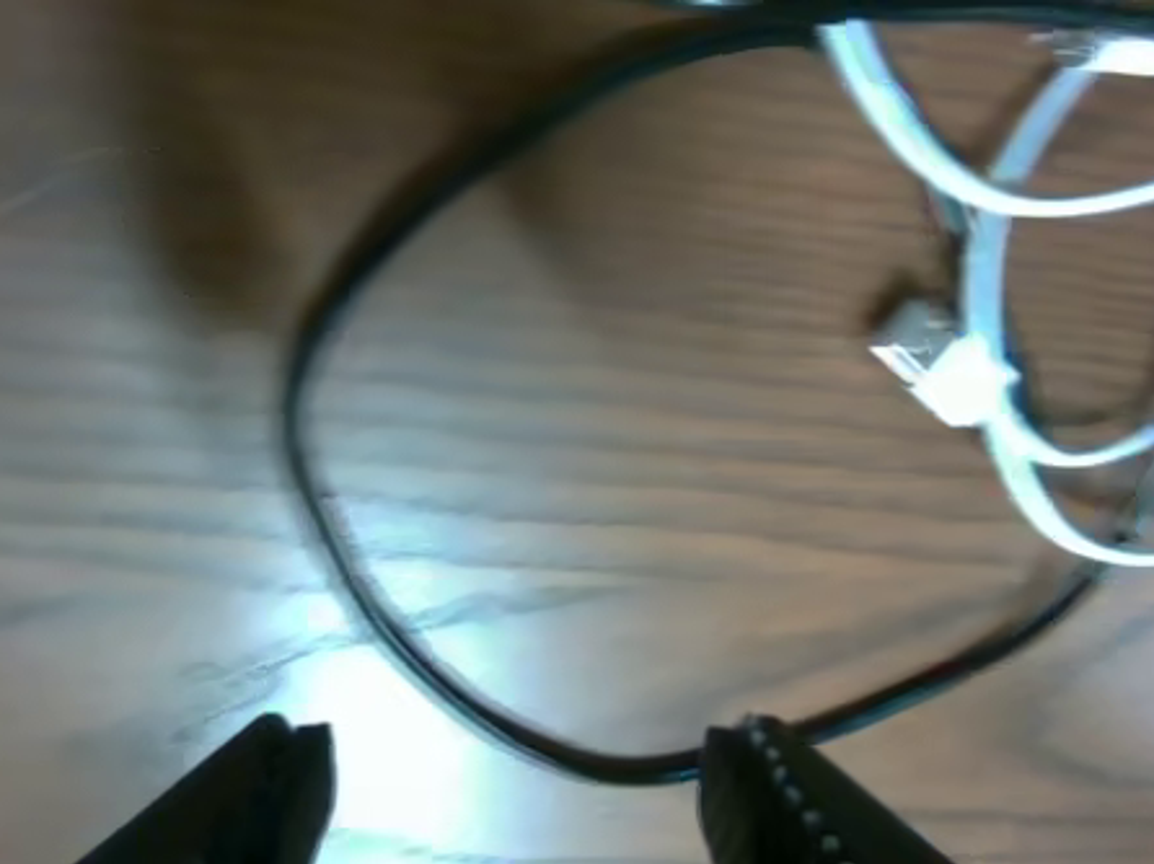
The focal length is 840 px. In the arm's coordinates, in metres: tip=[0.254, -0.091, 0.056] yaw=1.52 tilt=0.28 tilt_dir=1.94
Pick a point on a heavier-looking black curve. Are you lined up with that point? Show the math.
Heavier-looking black curve: at (661, 50)
Spot straight below the gripper: (424, 529)
Offset right in the image ≈ 0.041 m
Offset up in the image ≈ 0.082 m
Image right, in the arm's axes = (cos(yaw), sin(yaw)) = (cos(1.52), sin(1.52)) = (0.051, 0.999)
Image up, in the arm's axes = (-sin(yaw), cos(yaw)) = (-0.999, 0.051)
Move = offset right × image right + offset up × image up = 0.041 × (0.051, 0.999) + 0.082 × (-0.999, 0.051) = (-0.080, 0.045) m
Target = tip + move = (0.254, -0.091) + (-0.080, 0.045) = (0.174, -0.046) m
Distance to move = √((-0.080)² + 0.045²) = 0.092 m
Lined up (within 0.02 m)? 0.092 ≥ 0.02, so no
